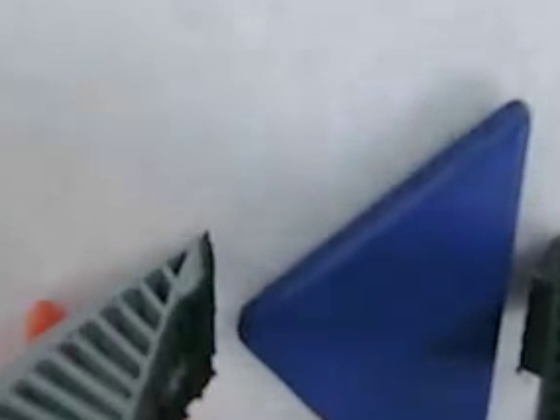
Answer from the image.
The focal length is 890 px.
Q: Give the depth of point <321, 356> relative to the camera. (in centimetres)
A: Approximately 12.1 cm.
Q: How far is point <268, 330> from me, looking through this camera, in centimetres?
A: 12.0 cm.
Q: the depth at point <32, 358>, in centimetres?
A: The camera is 10.0 cm from point <32, 358>.
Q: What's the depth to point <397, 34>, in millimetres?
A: The camera is 108 mm from point <397, 34>.
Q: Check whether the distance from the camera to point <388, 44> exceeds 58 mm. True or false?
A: true
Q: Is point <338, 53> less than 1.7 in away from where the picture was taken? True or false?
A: false
